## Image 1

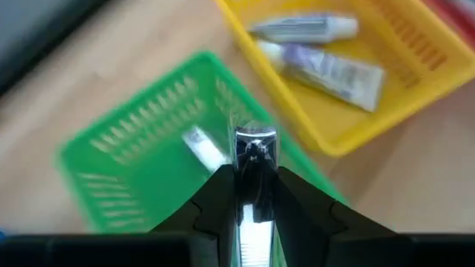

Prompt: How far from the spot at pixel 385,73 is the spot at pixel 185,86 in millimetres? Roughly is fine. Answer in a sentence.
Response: The Euclidean distance from the spot at pixel 185,86 to the spot at pixel 385,73 measures 153 millimeters.

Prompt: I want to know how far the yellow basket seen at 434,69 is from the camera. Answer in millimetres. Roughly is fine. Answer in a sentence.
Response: Measured from the camera, the yellow basket seen at 434,69 is 190 millimeters away.

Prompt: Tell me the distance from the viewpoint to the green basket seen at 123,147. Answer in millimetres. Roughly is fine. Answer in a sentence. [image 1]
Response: Relative to the camera, the green basket seen at 123,147 sits at a depth of 188 millimeters.

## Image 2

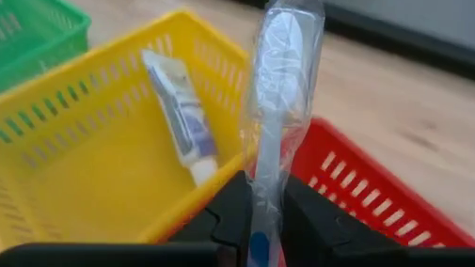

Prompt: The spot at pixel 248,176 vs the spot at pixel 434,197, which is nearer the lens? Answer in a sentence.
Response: Of the two, the spot at pixel 248,176 and the spot at pixel 434,197, the one nearest the camera is the spot at pixel 248,176.

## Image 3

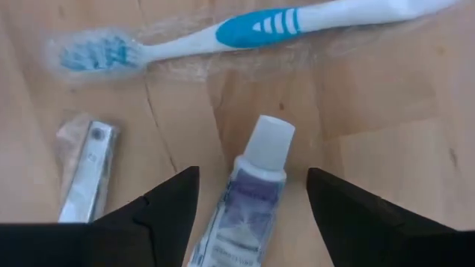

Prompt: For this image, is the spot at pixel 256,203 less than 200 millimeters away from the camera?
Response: Yes.

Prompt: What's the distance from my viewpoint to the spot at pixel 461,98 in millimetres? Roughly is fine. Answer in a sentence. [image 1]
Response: The camera is separated from the spot at pixel 461,98 by 216 millimeters.

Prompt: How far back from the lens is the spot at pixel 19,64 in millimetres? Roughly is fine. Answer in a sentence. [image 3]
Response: Along the camera's viewing axis, the spot at pixel 19,64 is 119 millimeters out.

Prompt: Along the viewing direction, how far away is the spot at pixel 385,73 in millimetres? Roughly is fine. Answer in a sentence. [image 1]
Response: Relative to the camera, the spot at pixel 385,73 sits at a depth of 219 millimeters.

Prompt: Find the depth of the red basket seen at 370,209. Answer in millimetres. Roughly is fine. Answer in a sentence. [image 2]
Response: From the lens, the red basket seen at 370,209 is about 157 millimeters away.

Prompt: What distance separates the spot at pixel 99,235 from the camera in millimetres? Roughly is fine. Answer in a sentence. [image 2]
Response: The range from the camera to the spot at pixel 99,235 is 176 millimeters.

